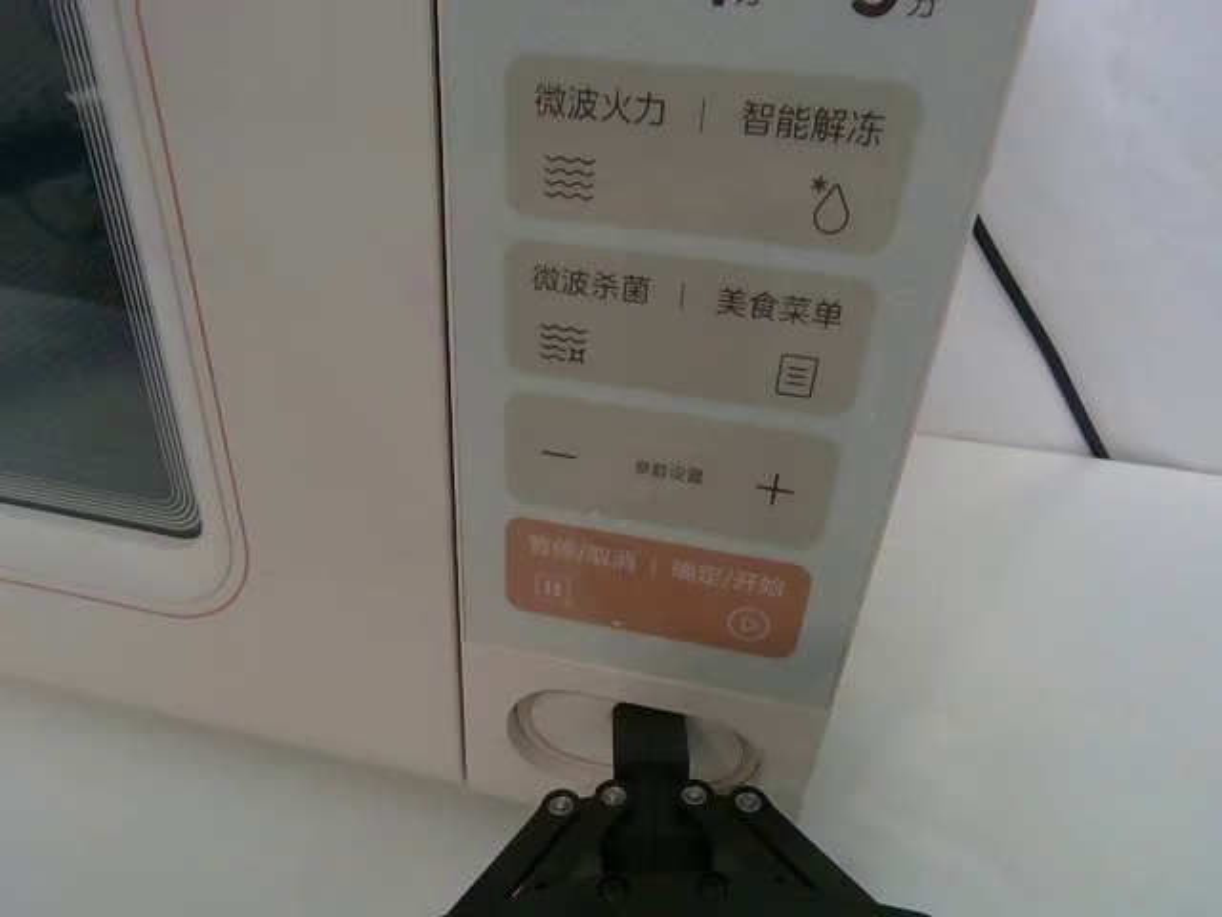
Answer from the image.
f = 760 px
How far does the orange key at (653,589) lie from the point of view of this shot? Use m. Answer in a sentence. Its depth is about 0.145 meters.
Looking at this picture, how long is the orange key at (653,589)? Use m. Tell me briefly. Roughly 0.059 meters.
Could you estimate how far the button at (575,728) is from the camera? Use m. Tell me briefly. About 0.171 meters from the camera.
